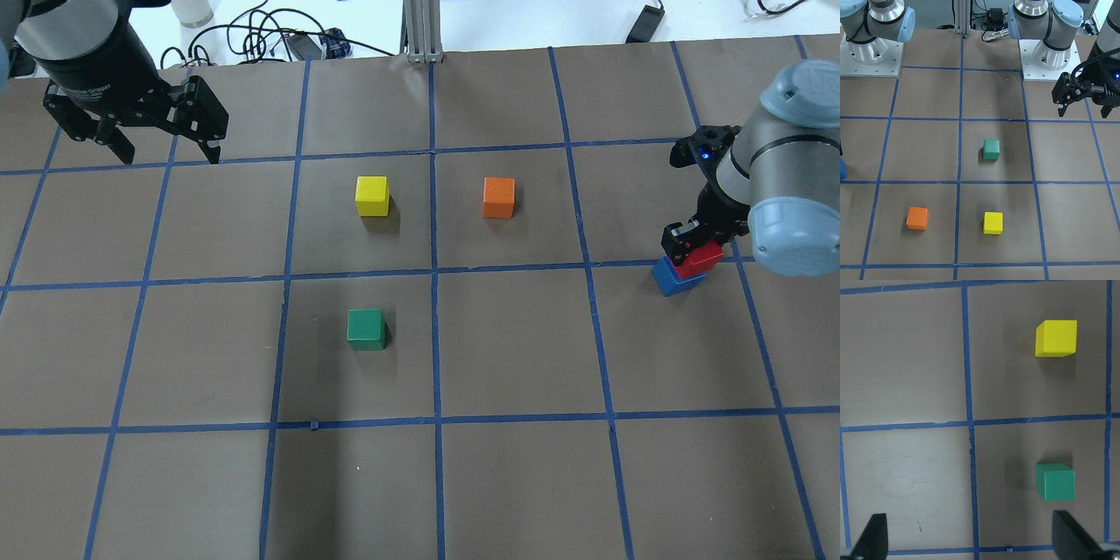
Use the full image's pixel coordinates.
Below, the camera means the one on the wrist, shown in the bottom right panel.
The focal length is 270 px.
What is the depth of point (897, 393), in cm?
48.0
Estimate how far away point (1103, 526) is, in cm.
49.4
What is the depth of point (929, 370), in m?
0.474
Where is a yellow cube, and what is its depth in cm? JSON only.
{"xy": [1057, 338], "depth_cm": 41.8}
